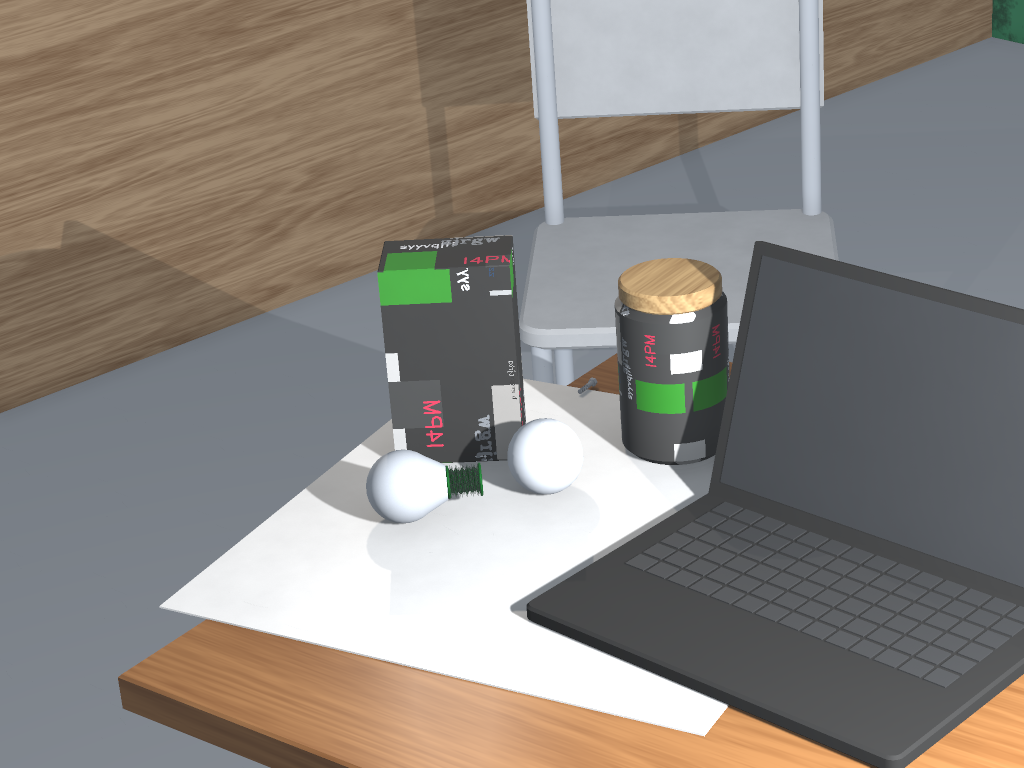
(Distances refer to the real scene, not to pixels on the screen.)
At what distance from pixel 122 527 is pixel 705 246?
1037 millimetres

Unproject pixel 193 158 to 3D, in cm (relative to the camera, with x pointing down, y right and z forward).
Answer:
(-40.4, -57.1, 430.1)

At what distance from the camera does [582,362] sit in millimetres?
4211

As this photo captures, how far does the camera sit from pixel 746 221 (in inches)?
138.52

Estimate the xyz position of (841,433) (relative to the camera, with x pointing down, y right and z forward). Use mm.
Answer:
(35, 230, 1675)

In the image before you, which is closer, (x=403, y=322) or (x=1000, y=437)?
(x=1000, y=437)

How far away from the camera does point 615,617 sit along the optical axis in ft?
5.25

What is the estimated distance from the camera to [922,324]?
1.63m

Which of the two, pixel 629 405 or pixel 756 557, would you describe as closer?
pixel 756 557

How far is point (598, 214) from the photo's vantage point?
485.2 cm

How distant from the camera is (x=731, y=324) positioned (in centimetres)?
319.1

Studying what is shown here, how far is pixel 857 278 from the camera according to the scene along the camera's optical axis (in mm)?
1663

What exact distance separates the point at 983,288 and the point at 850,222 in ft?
1.36

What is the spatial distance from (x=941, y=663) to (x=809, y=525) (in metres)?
0.20

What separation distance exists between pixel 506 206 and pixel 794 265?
316.3cm

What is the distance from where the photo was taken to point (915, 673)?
151.2cm

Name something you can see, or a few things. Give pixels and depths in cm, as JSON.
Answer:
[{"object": "bulb", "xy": [416, 485], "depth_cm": 173.6}, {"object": "ball", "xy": [545, 456], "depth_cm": 175.8}]

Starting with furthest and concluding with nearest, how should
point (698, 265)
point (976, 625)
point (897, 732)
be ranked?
point (698, 265), point (976, 625), point (897, 732)
